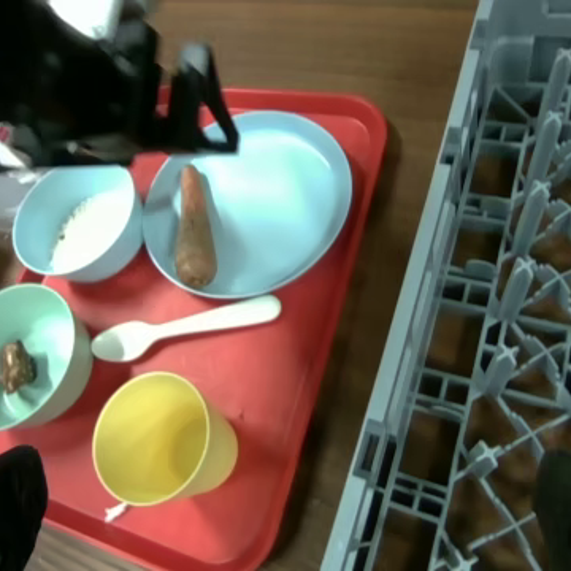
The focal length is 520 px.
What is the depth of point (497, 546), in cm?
30.9
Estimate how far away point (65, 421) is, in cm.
41.4
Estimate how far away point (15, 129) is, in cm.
30.3
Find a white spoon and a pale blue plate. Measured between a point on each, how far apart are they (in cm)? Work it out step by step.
White spoon: at (124, 341), depth ≈ 41.7 cm
Pale blue plate: at (279, 184), depth ≈ 45.5 cm
Gap across the image ≈ 18.4 cm
Depth gap = 45.5 - 41.7 = 3.8 cm
Total distance = √(gap across the image² + depth gap²) = √(18.4² + 3.8²) = 18.8 cm
